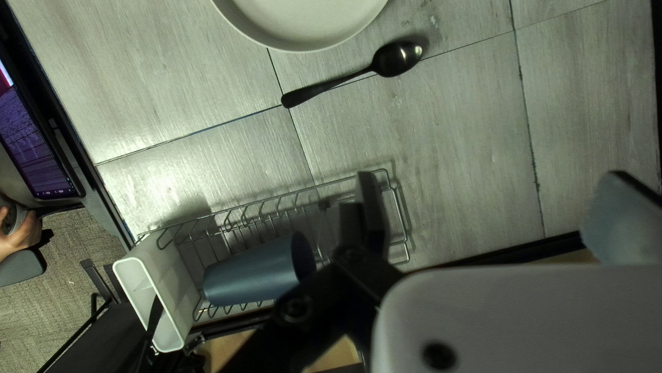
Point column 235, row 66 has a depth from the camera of 49.3 centimeters.
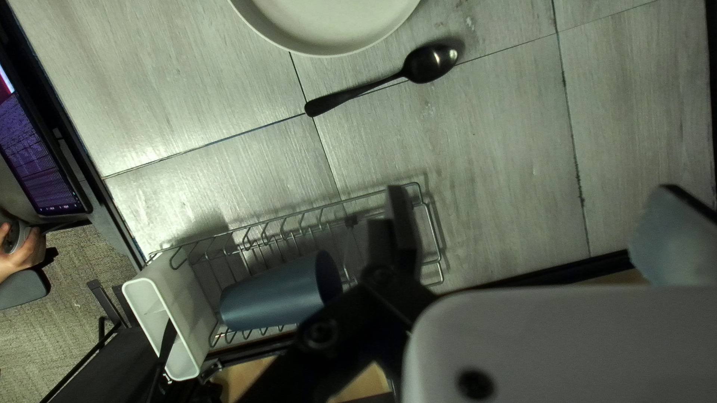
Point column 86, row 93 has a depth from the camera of 51.2 centimeters.
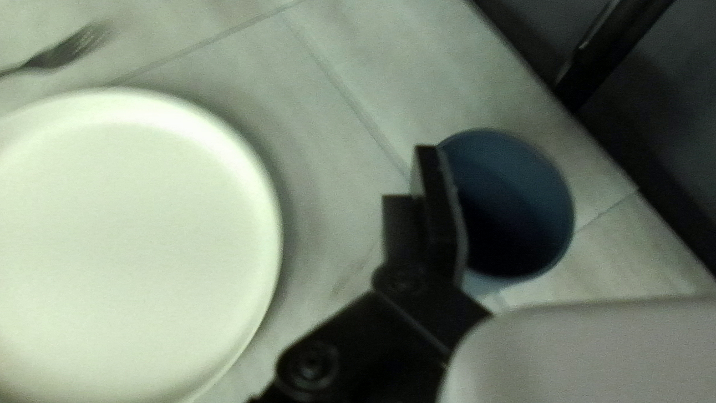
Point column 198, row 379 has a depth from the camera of 39.6 centimeters.
